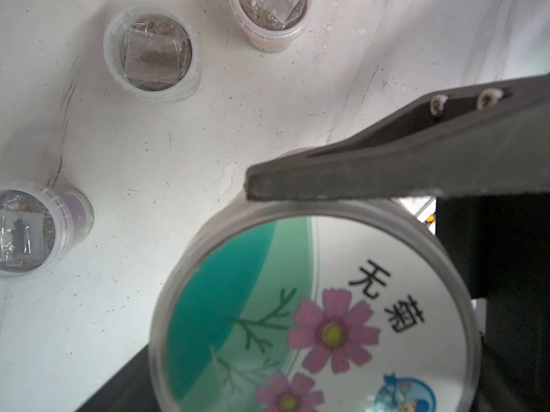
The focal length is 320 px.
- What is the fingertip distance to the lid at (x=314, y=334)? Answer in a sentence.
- The lid at (x=314, y=334) is 2.9 cm away.
